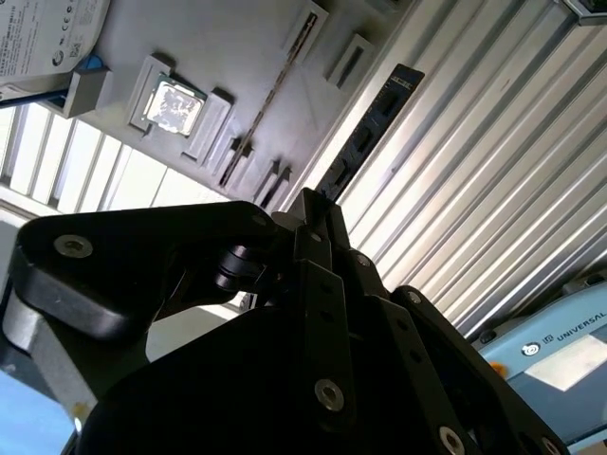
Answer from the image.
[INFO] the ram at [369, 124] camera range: 14.7 cm
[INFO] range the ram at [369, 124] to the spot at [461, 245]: 23.9 cm
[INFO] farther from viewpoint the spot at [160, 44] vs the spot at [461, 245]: The spot at [461, 245]
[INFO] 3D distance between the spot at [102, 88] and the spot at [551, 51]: 32.7 cm
